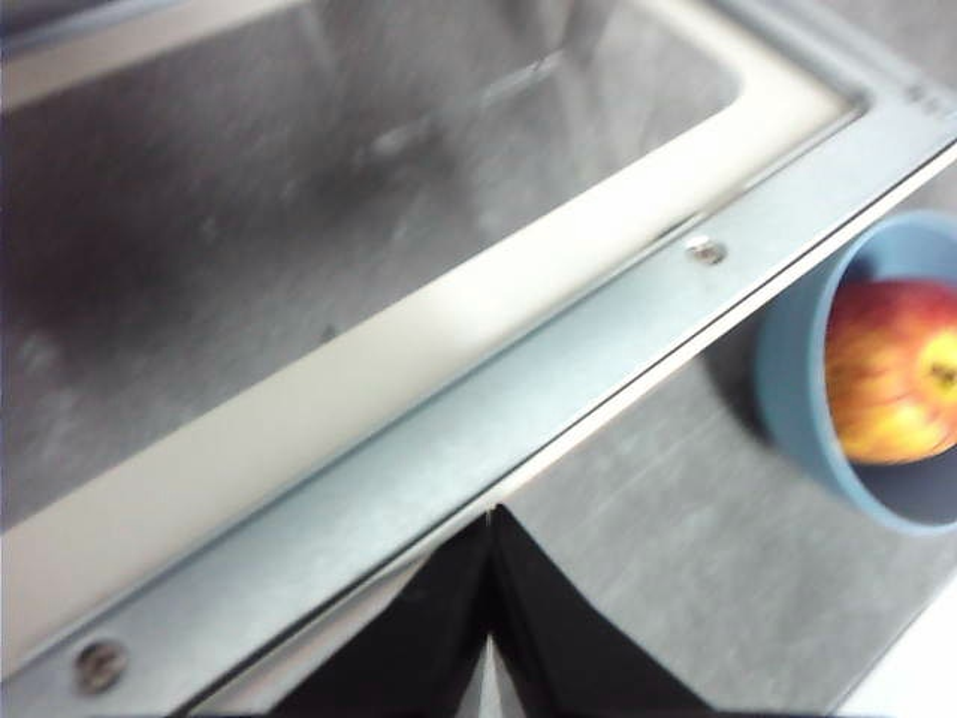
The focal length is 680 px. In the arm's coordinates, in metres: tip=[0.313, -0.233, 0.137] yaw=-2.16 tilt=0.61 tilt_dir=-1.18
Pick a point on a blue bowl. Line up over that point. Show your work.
Blue bowl: at (912, 497)
Spot straight below the gripper: (370, 492)
Offset right in the image: about 0.205 m
Offset up in the image: about -0.006 m
Image right, in the arm's axes = (cos(yaw), sin(yaw)) = (cos(-2.16), sin(-2.16)) = (-0.556, -0.831)
Image up, in the arm's axes = (-sin(yaw), cos(yaw)) = (0.831, -0.556)
Move = offset right * image right + offset up * image up = 0.205 * (-0.556, -0.831) + (-0.006) * (0.831, -0.556) = (-0.119, -0.167) m
Target = tip + move = (0.313, -0.233) + (-0.119, -0.167) = (0.194, -0.400) m
Length of the move = sqrt((-0.119)^2 + (-0.167)^2) = 0.205 m
Lined up already (within 0.02 m)? 0.205 >= 0.02, so no
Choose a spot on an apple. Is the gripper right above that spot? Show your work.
Apple: at (891, 329)
Spot straight below the gripper: (370, 492)
Offset right in the image: about 0.176 m
Offset up in the image: about 0.055 m
Image right, in the arm's axes = (cos(yaw), sin(yaw)) = (cos(-2.16), sin(-2.16)) = (-0.556, -0.831)
Image up, in the arm's axes = (-sin(yaw), cos(yaw)) = (0.831, -0.556)
Move = offset right * image right + offset up * image up = 0.176 * (-0.556, -0.831) + 0.055 * (0.831, -0.556) = (-0.052, -0.177) m
Target = tip + move = (0.313, -0.233) + (-0.052, -0.177) = (0.261, -0.410) m
Length of the move = sqrt((-0.052)^2 + (-0.177)^2) = 0.184 m
Lined up (within 0.02 m)? 0.184 >= 0.02, so no
